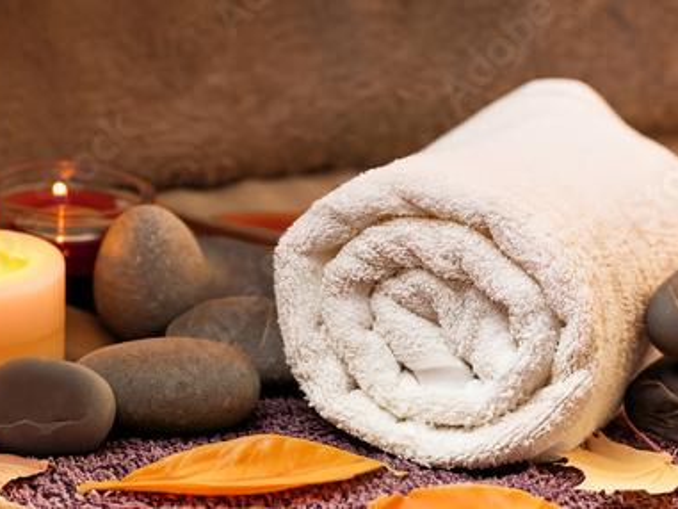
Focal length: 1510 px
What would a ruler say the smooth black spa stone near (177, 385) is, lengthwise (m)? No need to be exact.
0.07 m
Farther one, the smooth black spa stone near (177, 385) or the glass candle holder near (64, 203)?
the glass candle holder
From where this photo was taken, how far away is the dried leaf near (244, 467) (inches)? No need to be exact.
21 in
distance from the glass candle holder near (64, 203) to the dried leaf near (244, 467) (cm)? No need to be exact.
20 cm
